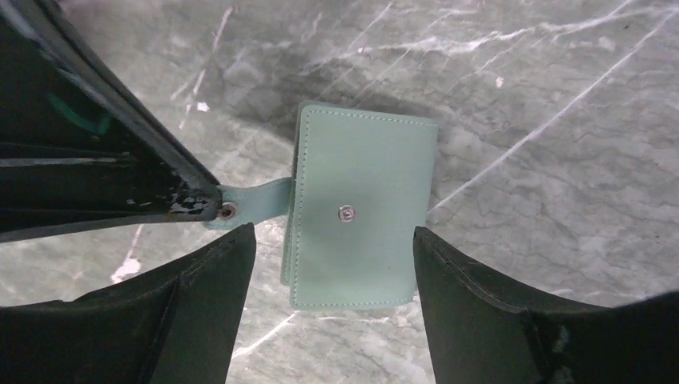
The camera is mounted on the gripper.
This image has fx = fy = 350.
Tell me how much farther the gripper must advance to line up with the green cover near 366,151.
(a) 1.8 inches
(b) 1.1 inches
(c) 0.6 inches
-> a
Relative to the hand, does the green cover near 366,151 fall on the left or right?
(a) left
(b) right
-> b
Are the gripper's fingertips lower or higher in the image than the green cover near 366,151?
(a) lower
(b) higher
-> a
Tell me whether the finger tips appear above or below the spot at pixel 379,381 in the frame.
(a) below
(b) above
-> b
